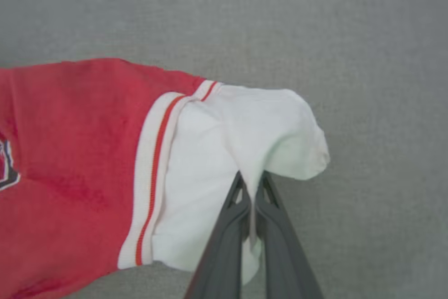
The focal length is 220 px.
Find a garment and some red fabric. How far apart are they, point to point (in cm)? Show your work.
Garment: pixel (78, 141), depth ≈ 15.4 cm
Red fabric: pixel (43, 234), depth ≈ 14.0 cm
Offset across the image ≈ 6.3 cm
Depth offset = 15.4 - 14.0 = 1.4 cm
Straight-line distance = √(offset across the image² + depth offset²) = √(6.3² + 1.4²) = 6.5 cm
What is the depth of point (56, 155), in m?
0.15
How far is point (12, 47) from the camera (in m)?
0.20
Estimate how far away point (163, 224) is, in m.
0.14
